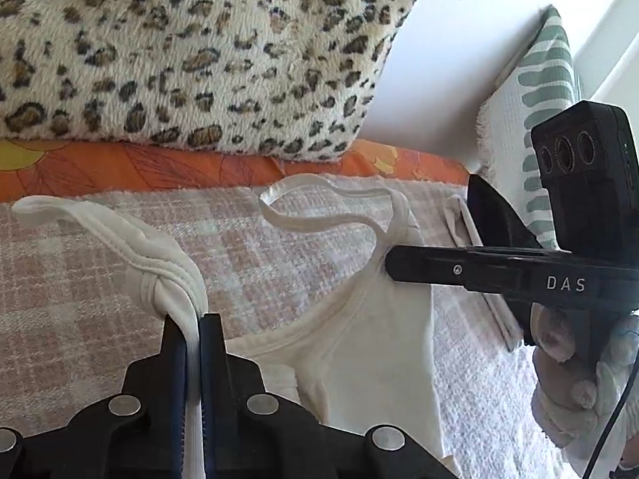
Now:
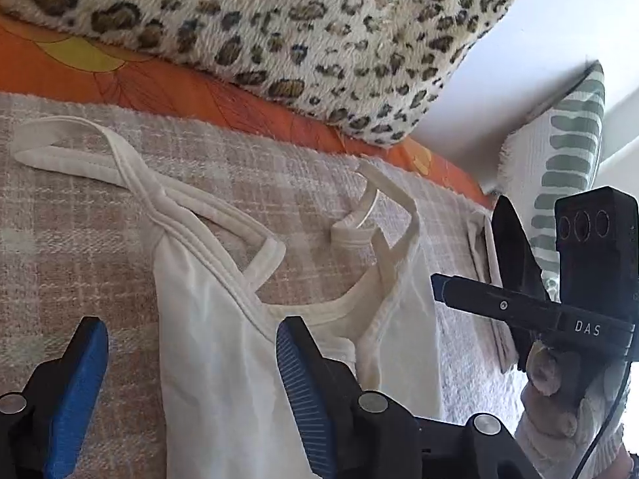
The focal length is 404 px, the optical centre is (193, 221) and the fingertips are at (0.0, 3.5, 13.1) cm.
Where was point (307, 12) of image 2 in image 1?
[200, 60]
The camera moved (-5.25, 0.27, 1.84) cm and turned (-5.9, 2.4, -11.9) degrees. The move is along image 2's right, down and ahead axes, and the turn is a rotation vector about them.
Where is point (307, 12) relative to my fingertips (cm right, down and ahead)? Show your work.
Match in image 1: (200, 60)
Lens distortion: too large to triangulate
Depth ≈ 22.0 cm
Right of the camera ≈ 7.1 cm
Down from the camera ≈ -13.0 cm
Offset = (right, down, depth) - fingertips = (7.1, -13.0, 22.0) - (0.0, 3.5, 13.1) = (7.1, -16.5, 8.9) cm
Between the fingers? no
